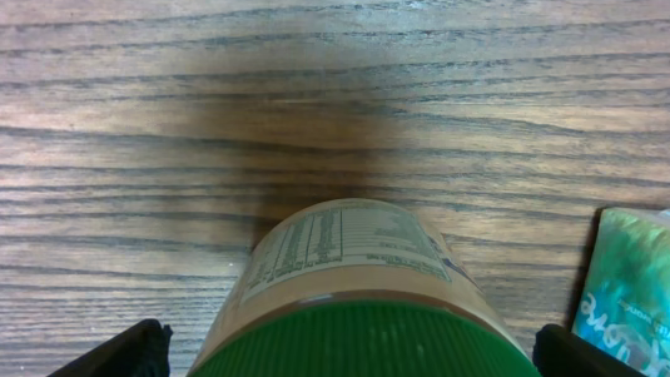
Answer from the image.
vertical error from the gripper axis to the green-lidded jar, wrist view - up: 0.033 m
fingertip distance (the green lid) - 0.049 m
